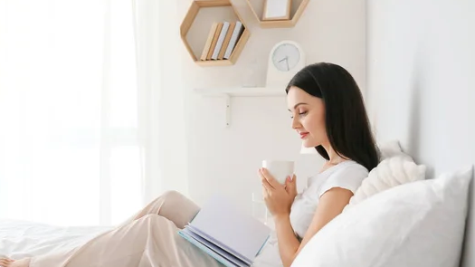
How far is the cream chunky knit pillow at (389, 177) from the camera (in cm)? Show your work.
Endpoints: (344, 208), (424, 178)
Real size ~ 16.8 cm
Apparent size = sqrt((424 - 344)**2 + (208 - 178)**2) = 85 px
Focal length ~ 490 px
Depth = focal length * real size / apparent size = 490 * 16.8 / 85 = 96.8 cm
